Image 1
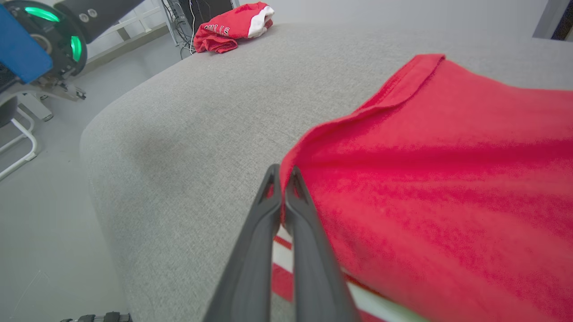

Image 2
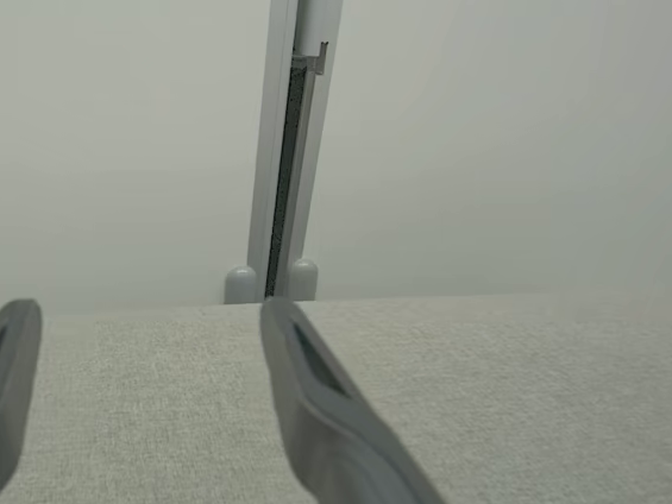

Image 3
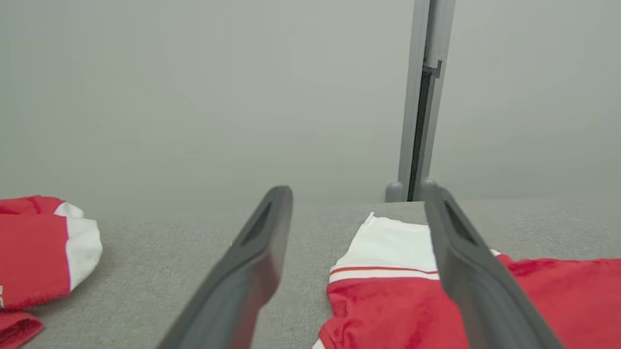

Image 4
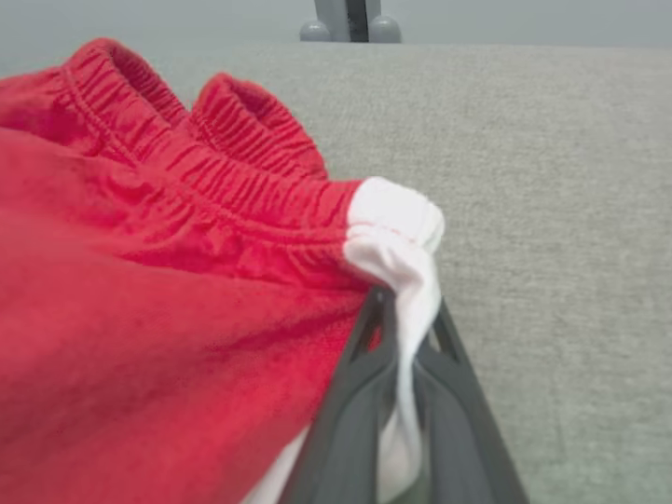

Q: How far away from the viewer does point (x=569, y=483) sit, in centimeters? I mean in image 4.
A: 8.6
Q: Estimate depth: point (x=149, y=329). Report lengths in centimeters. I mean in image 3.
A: 26.7
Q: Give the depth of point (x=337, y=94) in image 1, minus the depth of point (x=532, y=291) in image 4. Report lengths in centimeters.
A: 9.1
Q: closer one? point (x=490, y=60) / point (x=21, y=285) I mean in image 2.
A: point (x=21, y=285)
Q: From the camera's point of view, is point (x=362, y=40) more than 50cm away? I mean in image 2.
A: yes
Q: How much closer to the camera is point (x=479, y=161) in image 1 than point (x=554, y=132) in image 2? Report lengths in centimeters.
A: 71.4
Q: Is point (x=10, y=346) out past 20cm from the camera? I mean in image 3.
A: yes
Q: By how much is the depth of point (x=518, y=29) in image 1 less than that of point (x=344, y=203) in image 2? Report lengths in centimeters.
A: 54.4
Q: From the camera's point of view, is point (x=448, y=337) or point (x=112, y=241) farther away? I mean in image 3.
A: point (x=112, y=241)
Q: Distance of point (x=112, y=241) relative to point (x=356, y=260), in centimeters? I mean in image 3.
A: 25.8
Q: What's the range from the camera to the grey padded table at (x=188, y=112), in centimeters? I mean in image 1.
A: 27.9
